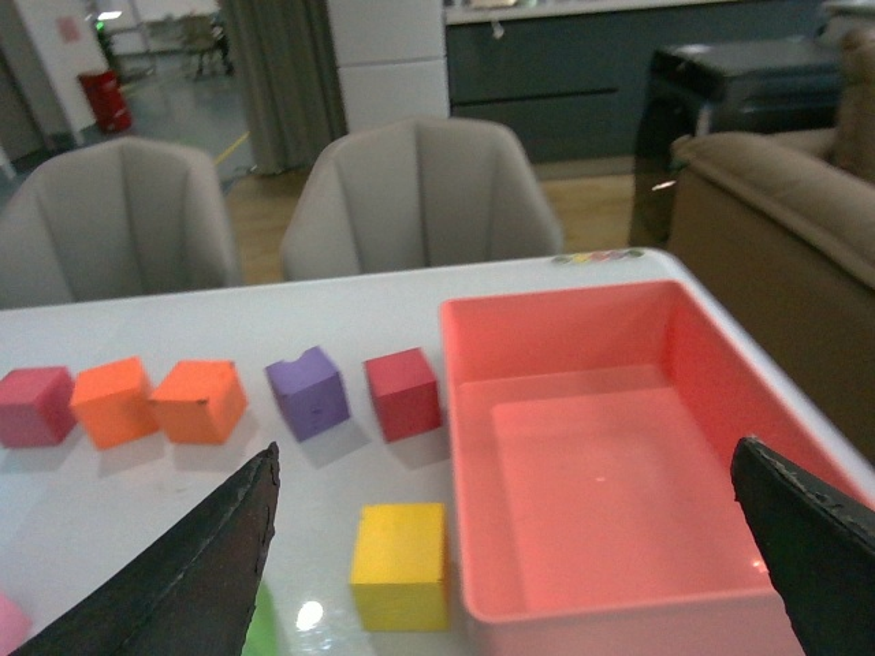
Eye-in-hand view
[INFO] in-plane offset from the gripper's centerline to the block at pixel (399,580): 1.3 inches to the left, 9.4 inches down
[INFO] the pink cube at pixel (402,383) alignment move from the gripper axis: 1.6 inches to the left, 8.7 inches down
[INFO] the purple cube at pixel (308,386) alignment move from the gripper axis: 5.2 inches to the left, 9.1 inches down
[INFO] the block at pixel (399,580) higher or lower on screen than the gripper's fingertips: lower
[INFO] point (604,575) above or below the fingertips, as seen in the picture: below
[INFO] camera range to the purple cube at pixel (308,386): 20.3 inches
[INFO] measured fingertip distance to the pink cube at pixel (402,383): 15.9 inches
